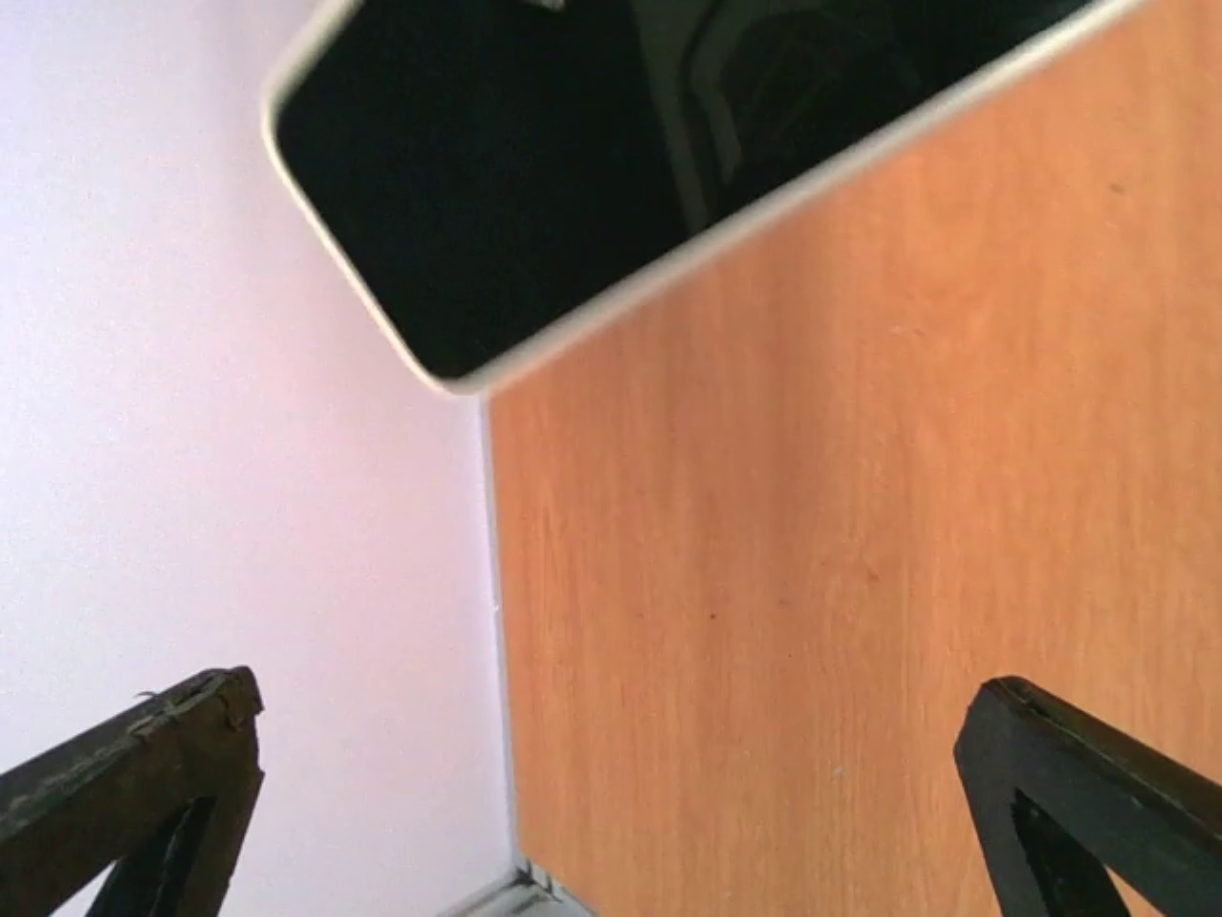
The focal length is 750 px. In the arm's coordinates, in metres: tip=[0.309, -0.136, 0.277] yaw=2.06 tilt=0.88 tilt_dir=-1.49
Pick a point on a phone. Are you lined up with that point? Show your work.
Phone: at (426, 172)
Where the gripper would land, going straight down: (1160, 481)
Error right in the image ≈ -0.070 m
Error up in the image ≈ 0.080 m
Image right, in the arm's axes = (cos(yaw), sin(yaw)) = (cos(2.06), sin(2.06)) = (-0.470, 0.883)
Image up, in the arm's axes = (-sin(yaw), cos(yaw)) = (-0.883, -0.470)
Move = error right * image right + error up * image up = -0.070 * (-0.470, 0.883) + 0.080 * (-0.883, -0.470) = (-0.038, -0.099) m
Target = tip + move = (0.309, -0.136) + (-0.038, -0.099) = (0.271, -0.235) m
Distance to move = sqrt((-0.038)^2 + (-0.099)^2) = 0.106 m
Lined up (within 0.02 m)? 0.106 >= 0.02, so no
